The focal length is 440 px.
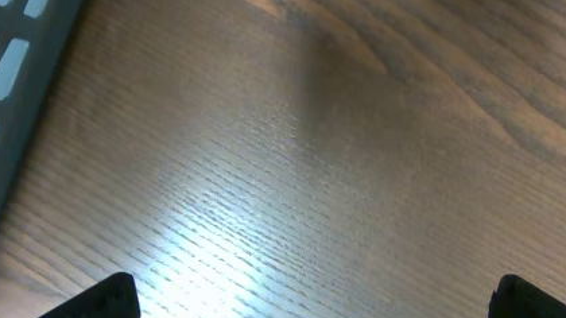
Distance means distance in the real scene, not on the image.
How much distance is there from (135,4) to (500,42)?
0.188 metres

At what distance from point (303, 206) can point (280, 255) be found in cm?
2.8

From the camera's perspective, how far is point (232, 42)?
0.225 m

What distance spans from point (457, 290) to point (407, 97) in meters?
0.104

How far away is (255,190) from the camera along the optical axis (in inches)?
9.04

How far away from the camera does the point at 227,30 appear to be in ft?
0.737

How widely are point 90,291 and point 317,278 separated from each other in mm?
158

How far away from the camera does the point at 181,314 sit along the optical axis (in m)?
0.237

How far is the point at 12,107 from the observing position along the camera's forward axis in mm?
198

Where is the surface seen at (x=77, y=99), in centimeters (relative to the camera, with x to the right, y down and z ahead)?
(-10.6, -3.1, 23.3)

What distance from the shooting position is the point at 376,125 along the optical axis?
8.75 inches

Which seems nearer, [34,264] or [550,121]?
[550,121]

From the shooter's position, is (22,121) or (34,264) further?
(34,264)

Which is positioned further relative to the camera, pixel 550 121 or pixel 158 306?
pixel 158 306

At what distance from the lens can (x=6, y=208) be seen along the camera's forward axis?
0.788 feet

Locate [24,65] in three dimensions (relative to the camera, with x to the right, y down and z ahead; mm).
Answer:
(-110, -40, 192)

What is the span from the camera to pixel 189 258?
0.235m

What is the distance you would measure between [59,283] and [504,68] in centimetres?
25.9

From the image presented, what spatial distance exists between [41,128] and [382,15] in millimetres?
186

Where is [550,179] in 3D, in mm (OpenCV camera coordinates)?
(139, 11, 217)

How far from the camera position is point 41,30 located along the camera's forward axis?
191 mm
